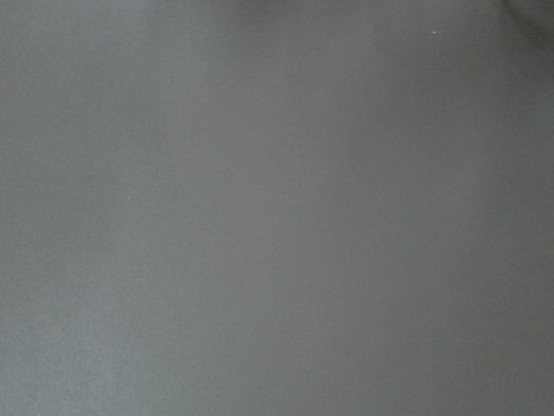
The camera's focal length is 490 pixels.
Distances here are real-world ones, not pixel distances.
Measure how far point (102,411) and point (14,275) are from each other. 12.0cm
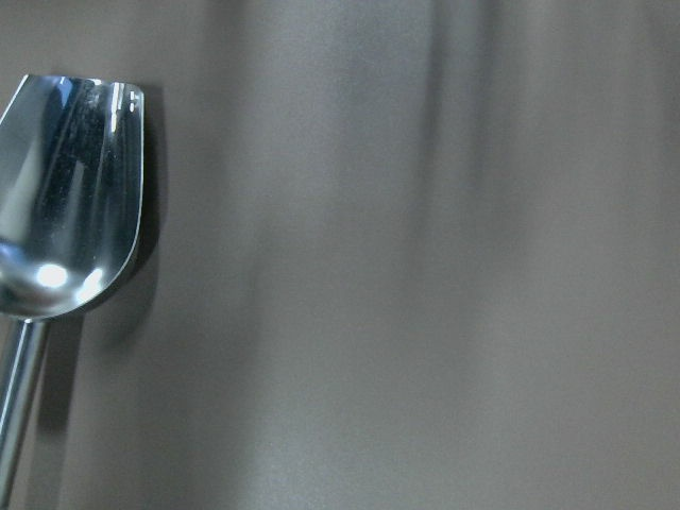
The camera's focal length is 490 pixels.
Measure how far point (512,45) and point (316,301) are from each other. 20.5cm
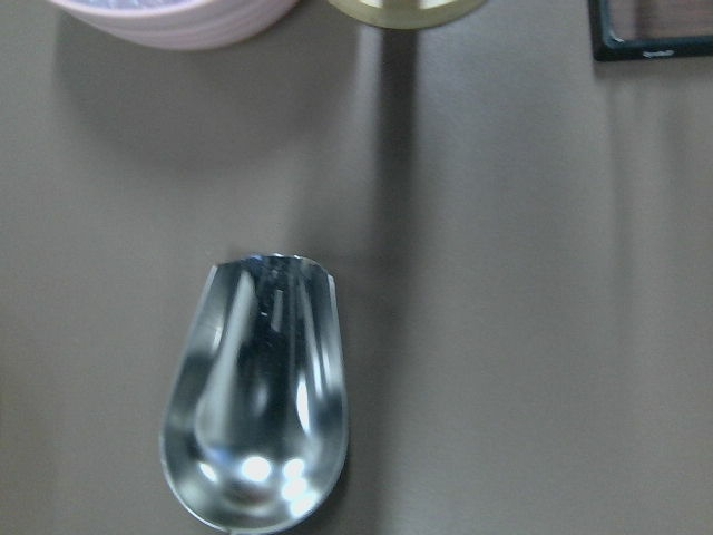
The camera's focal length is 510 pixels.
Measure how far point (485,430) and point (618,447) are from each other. 7.6cm
